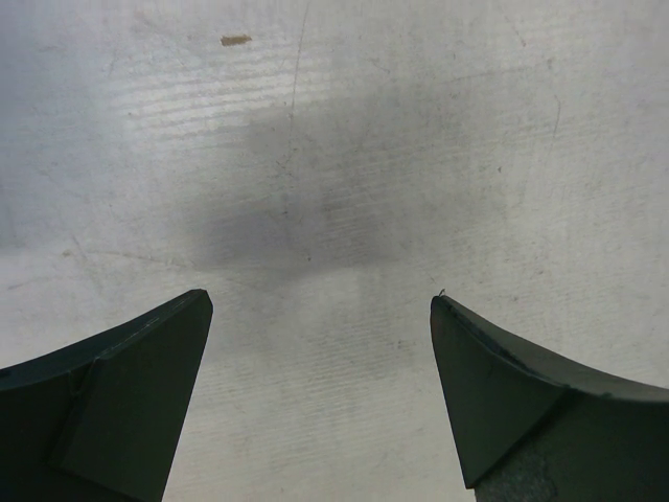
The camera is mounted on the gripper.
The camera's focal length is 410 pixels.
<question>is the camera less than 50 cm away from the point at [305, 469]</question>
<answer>yes</answer>
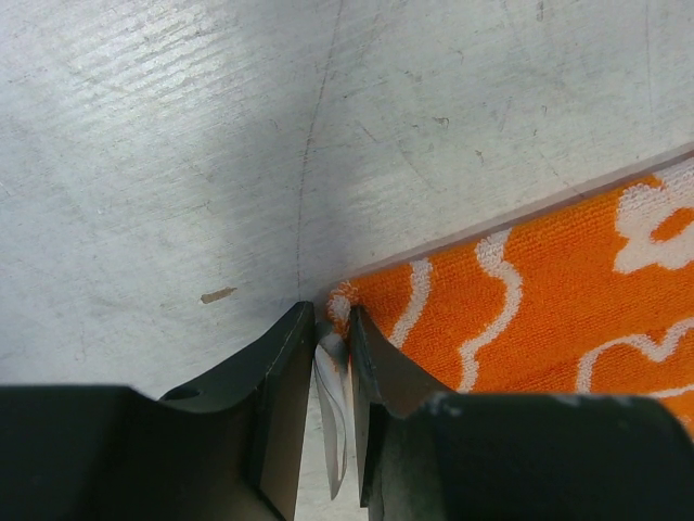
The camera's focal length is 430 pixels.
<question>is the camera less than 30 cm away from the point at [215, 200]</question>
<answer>yes</answer>
